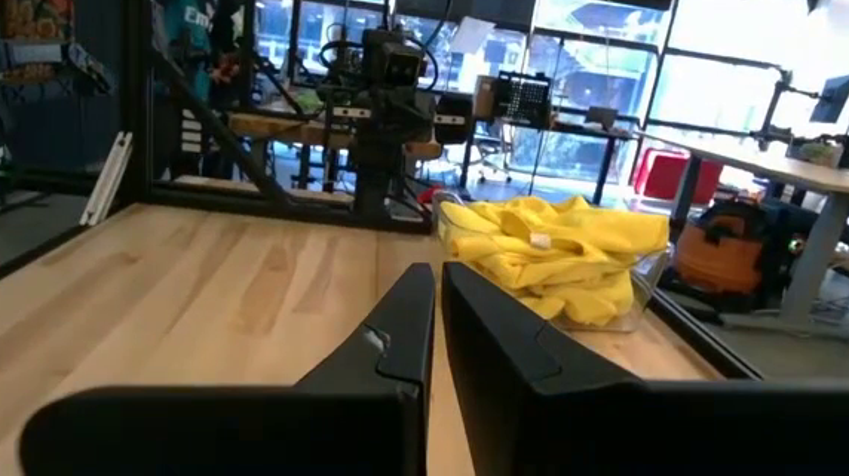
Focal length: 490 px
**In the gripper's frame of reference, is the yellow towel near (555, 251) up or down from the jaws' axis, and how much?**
Down by 17.0 cm.

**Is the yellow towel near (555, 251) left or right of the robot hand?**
Right.

